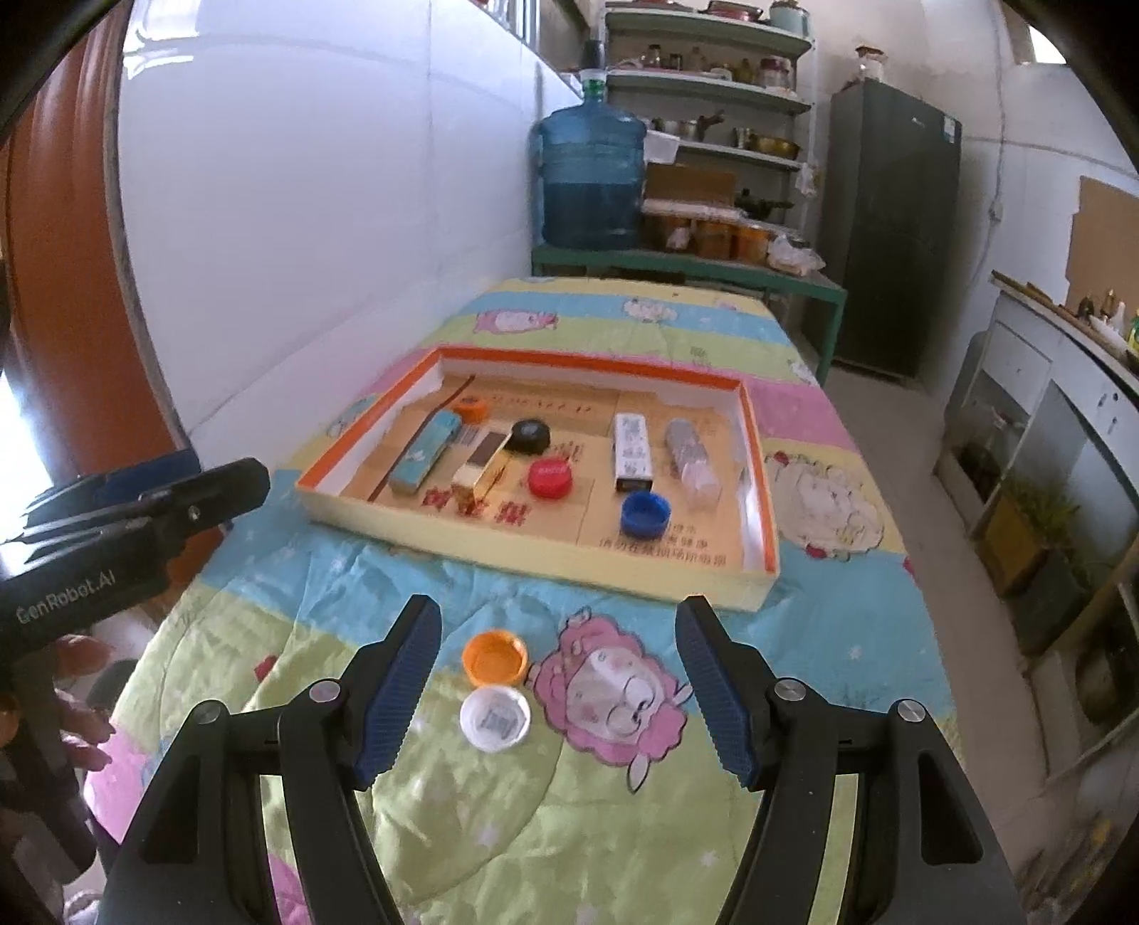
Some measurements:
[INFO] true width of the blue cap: 3 cm
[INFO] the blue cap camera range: 28 cm
